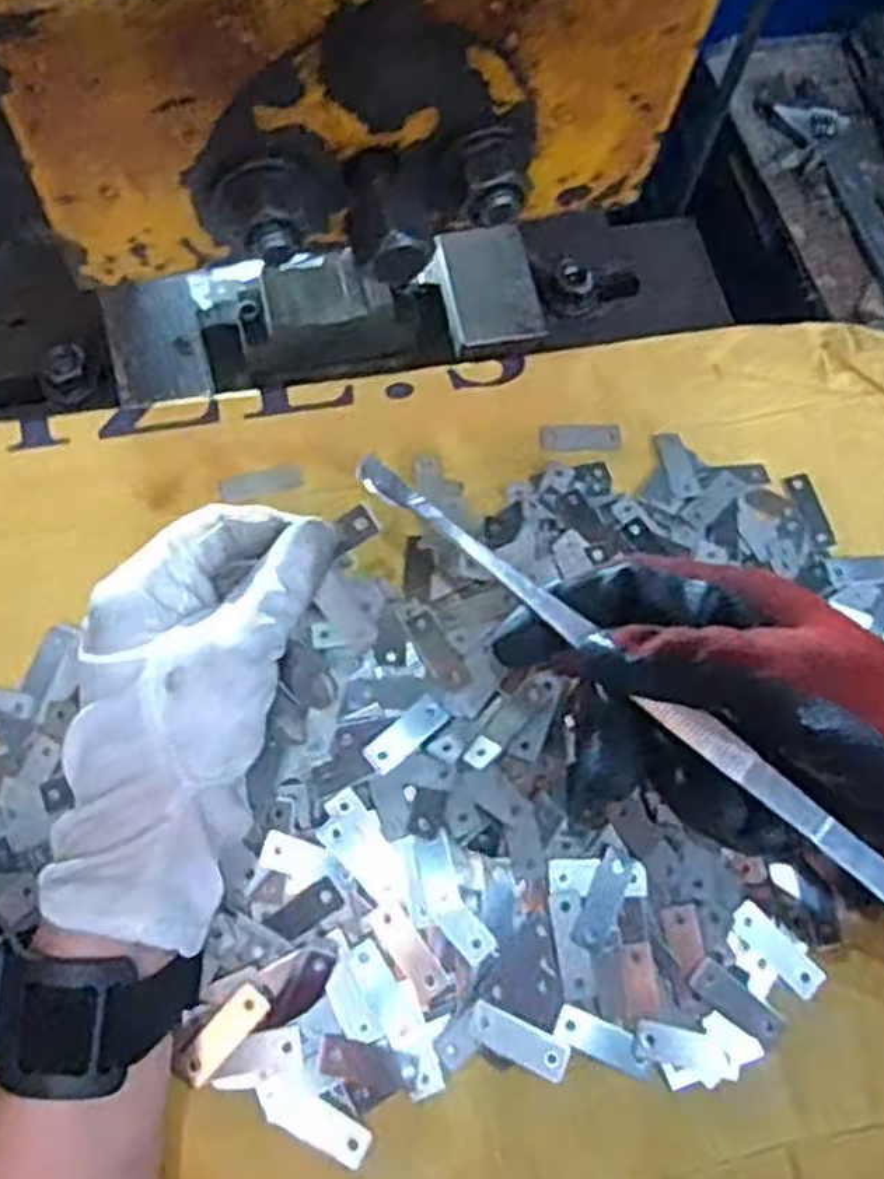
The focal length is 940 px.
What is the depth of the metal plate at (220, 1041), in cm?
31.6
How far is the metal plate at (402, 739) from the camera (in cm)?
35.4
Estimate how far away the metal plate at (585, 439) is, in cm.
43.3
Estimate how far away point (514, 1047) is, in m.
0.320
